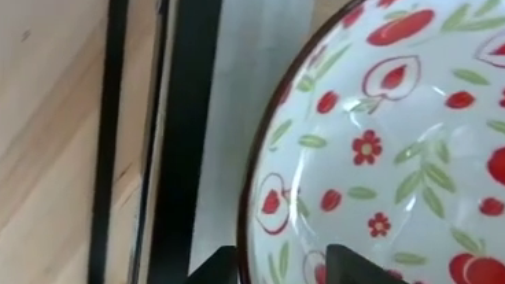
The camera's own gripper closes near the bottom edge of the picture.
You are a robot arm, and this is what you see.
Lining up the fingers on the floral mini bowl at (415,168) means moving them 0.04 m right and 0.01 m up.
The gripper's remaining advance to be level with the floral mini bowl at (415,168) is 0.05 m.
